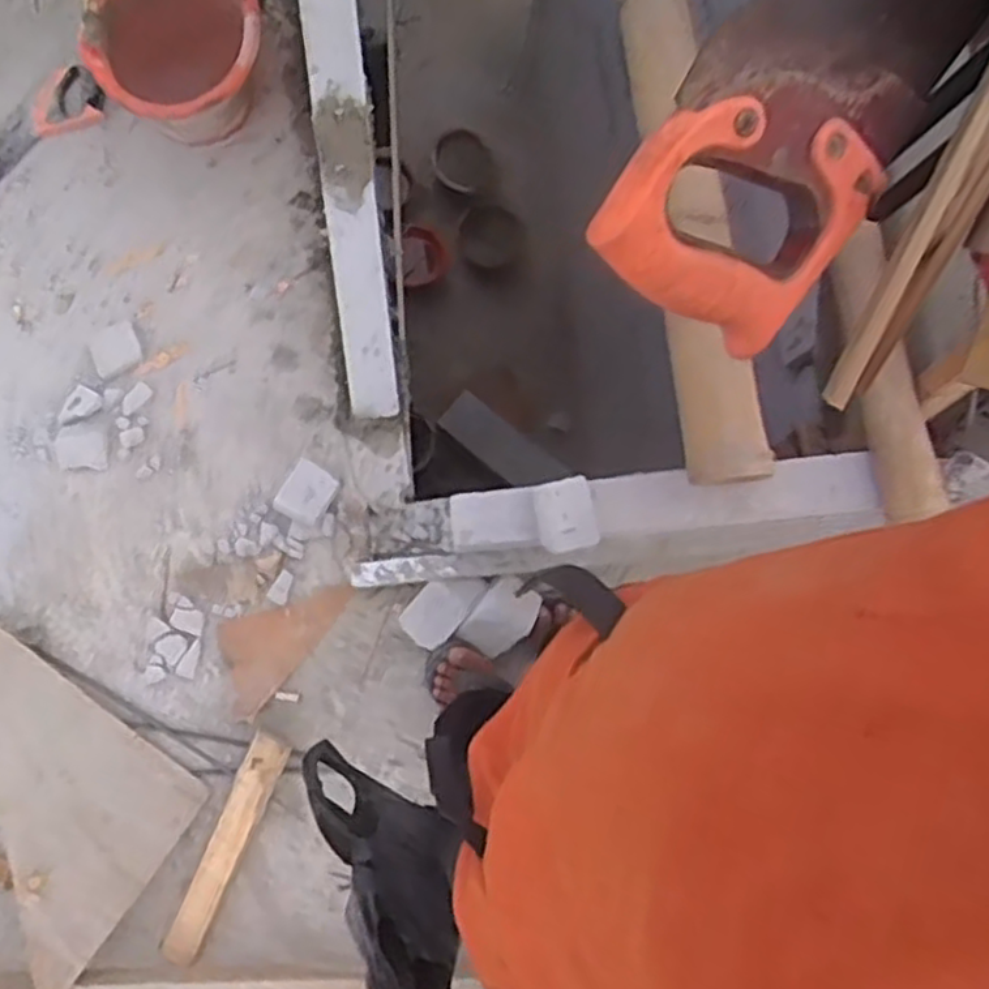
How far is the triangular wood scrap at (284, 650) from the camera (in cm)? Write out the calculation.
Endpoints: (349, 584), (237, 712)
Real size ≈ 25.8 cm
Apparent size = √((349 - 237)² + (712 - 584)²) = 170 px
Focal length ≈ 860 px
Distance = focal length · real size / apparent size = 860 · 25.8 / 170 = 130.5 cm
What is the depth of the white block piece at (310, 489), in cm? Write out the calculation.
Endpoints: (323, 468), (289, 520)
Real size ≈ 9.7 cm
Apparent size = √((323 - 289)² + (520 - 468)²) = 62 px
Distance = focal length · real size / apparent size = 860 · 9.7 / 62 = 134.5 cm
